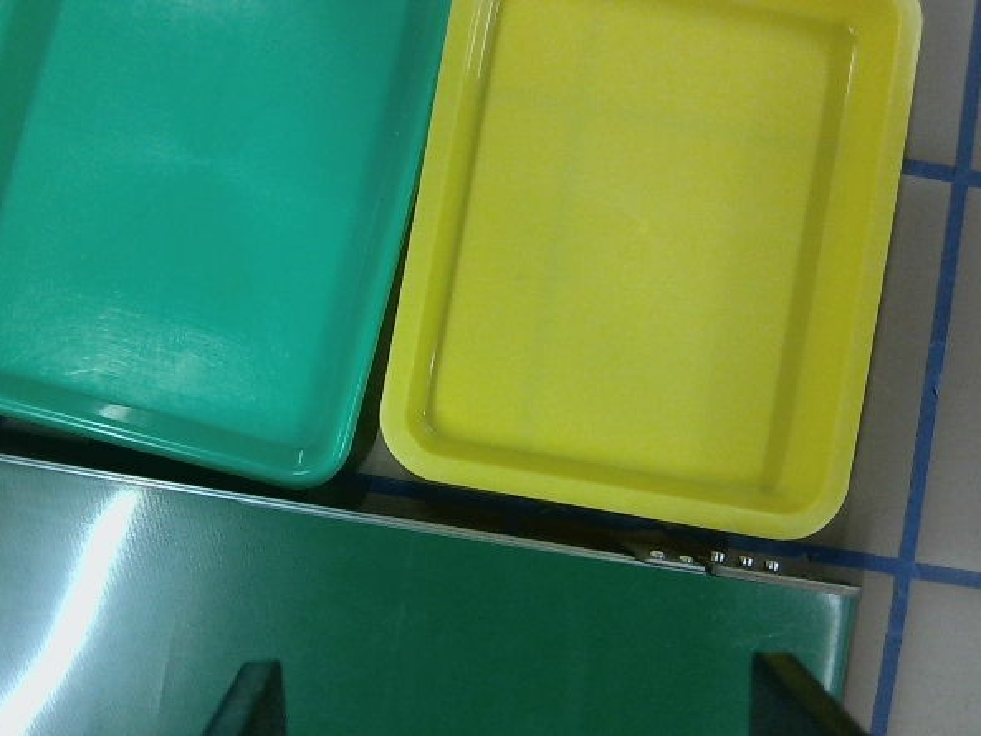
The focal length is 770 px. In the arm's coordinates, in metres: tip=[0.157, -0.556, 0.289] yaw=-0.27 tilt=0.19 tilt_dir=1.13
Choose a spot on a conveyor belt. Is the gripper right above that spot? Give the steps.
Conveyor belt: pixel (63, 579)
Where the gripper would land: (468, 548)
Gap right in the image ~ -0.198 m
Gap up in the image ~ -0.010 m
Image right, in the arm's axes = (cos(yaw), sin(yaw)) = (cos(-0.27), sin(-0.27)) = (0.964, -0.267)
Image up, in the arm's axes = (-sin(yaw), cos(yaw)) = (0.267, 0.964)
Move = gap right * image right + gap up * image up = -0.198 * (0.964, -0.267) + (-0.010) * (0.267, 0.964) = (-0.194, 0.043) m
New position = tip + move = (0.157, -0.556) + (-0.194, 0.043) = (-0.037, -0.513) m
Length of the move = sqrt((-0.194)**2 + 0.043**2) = 0.199 m
Lined up (within 0.02 m)? 0.199 >= 0.02, so no
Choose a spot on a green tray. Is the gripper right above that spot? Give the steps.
Green tray: pixel (139, 316)
Where the gripper would land: (468, 548)
Gap right in the image ~ -0.184 m
Gap up in the image ~ 0.131 m
Image right, in the arm's axes = (cos(yaw), sin(yaw)) = (cos(-0.27), sin(-0.27)) = (0.964, -0.267)
Image up, in the arm's axes = (-sin(yaw), cos(yaw)) = (0.267, 0.964)
Move = gap right * image right + gap up * image up = -0.184 * (0.964, -0.267) + 0.131 * (0.267, 0.964) = (-0.142, 0.175) m
New position = tip + move = (0.157, -0.556) + (-0.142, 0.175) = (0.015, -0.381) m
Length of the move = sqrt((-0.142)**2 + 0.175**2) = 0.225 m
Lined up (within 0.02 m)? 0.225 >= 0.02, so no
